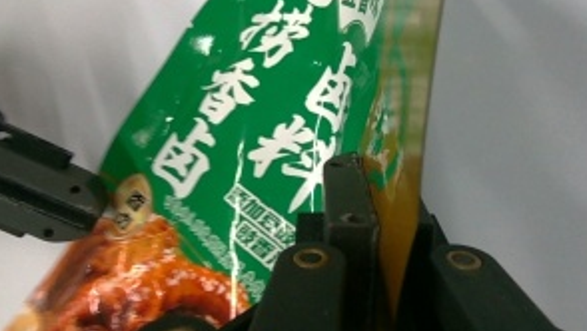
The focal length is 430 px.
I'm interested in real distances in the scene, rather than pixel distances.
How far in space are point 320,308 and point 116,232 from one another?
114mm

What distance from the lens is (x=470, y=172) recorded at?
12.1 centimetres

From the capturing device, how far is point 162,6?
18.5 cm

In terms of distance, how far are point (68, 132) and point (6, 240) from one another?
5.4cm

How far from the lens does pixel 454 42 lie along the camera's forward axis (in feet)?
0.427

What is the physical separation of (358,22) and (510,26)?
0.154ft

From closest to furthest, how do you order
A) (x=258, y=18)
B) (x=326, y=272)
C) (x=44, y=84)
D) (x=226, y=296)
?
(x=326, y=272), (x=226, y=296), (x=258, y=18), (x=44, y=84)

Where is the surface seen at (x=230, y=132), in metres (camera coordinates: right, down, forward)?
(-0.021, -0.011, 0.145)

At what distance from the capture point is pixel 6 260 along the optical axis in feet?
0.630

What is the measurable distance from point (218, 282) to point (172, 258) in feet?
0.062

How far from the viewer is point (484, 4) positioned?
5.08 inches

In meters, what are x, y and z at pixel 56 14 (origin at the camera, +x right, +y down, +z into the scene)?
(-0.115, -0.073, 0.214)

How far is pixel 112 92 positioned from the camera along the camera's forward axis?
18.7 cm

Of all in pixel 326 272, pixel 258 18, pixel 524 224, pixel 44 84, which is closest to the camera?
pixel 326 272

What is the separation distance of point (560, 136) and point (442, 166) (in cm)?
3.2

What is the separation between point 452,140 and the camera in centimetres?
12.5

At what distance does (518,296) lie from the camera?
0.060 metres

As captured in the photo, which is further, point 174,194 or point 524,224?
point 174,194

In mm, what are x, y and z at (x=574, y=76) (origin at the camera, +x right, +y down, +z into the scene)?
(78, -25, 115)

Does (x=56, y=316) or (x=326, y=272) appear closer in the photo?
(x=326, y=272)

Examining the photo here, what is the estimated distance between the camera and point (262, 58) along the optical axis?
14.9cm

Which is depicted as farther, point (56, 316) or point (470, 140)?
point (56, 316)

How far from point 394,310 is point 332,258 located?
1.5 centimetres
